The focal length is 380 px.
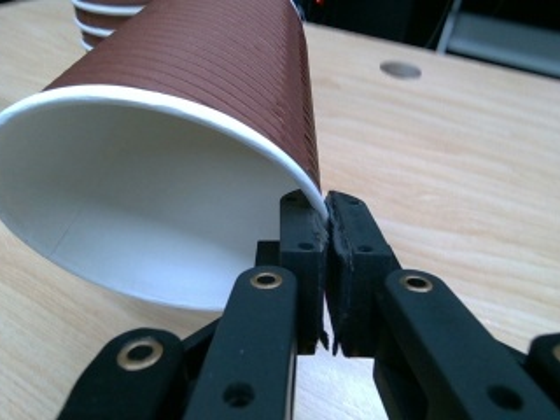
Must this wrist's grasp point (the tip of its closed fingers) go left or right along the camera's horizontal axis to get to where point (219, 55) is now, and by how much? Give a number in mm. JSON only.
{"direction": "left", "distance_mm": 27}

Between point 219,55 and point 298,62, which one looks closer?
point 219,55

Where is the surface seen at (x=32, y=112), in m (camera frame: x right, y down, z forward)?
(-0.057, -0.022, 0.087)

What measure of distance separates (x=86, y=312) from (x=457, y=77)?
1.462 feet

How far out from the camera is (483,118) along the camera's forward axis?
1.216ft

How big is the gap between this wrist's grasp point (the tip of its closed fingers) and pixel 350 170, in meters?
0.191

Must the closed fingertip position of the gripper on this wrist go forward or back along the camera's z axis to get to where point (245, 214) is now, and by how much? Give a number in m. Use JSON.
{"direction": "forward", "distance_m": 0.054}

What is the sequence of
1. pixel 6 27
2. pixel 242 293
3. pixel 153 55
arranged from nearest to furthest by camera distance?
pixel 242 293 < pixel 153 55 < pixel 6 27

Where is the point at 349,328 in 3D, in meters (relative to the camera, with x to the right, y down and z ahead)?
(0.015, 0.025, 0.081)

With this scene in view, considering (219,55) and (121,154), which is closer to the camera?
(219,55)

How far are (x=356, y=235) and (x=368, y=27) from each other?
180.9cm

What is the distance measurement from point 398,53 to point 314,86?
161 mm

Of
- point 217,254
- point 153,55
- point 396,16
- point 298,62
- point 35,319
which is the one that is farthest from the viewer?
point 396,16

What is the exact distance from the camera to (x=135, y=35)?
0.100 metres

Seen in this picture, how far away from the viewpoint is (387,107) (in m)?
0.375

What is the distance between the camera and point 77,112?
0.115 metres

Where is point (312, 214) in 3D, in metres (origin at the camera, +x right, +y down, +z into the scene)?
(0.008, 0.001, 0.095)

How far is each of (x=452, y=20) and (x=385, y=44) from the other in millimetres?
1322

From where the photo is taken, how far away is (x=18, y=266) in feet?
0.699

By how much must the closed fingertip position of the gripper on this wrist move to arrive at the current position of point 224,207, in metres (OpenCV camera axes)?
(-0.035, -0.010, 0.056)

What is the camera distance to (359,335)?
8.1 cm

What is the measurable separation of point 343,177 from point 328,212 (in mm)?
191

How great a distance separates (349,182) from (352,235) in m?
0.202

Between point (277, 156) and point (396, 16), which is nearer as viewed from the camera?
point (277, 156)

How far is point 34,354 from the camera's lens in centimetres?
17.7

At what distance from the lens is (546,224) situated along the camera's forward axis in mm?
258

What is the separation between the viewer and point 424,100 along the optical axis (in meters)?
0.392
